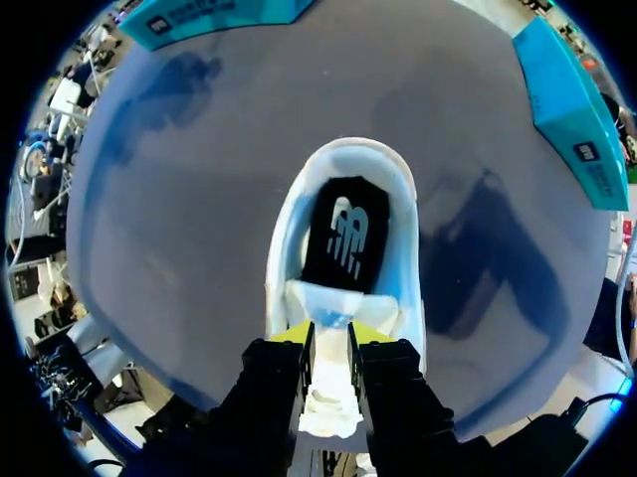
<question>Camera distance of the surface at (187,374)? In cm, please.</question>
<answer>~22.1 cm</answer>
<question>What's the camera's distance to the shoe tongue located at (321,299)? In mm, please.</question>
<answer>~108 mm</answer>
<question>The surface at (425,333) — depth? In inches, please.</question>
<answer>~8.2 in</answer>
